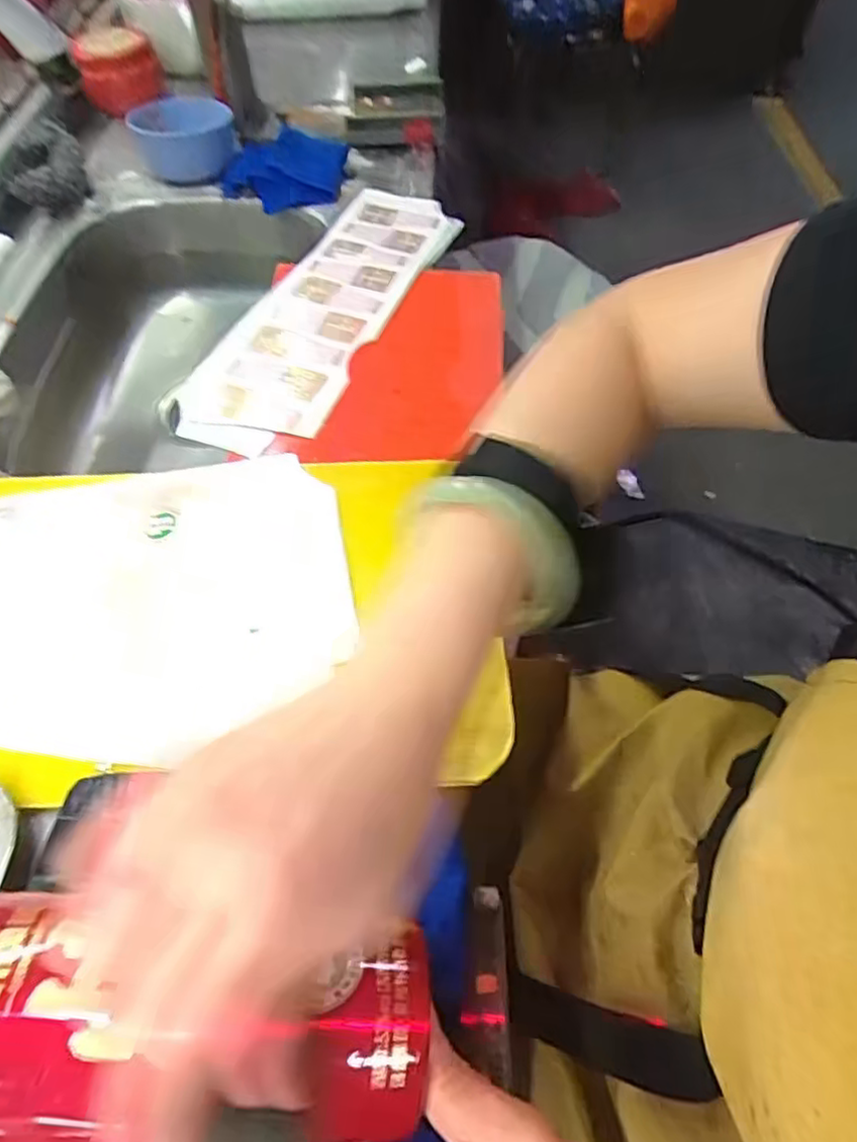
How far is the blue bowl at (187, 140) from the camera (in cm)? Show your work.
Edge pixels: (131, 136), (236, 136)
Actual size ≈ 11.5 cm
Size in the image = 236 - 131 = 105 px
Focal length ≈ 650 px
Depth = focal length * actual size / size in the image = 650 * 11.5 / 105 = 71.2 cm
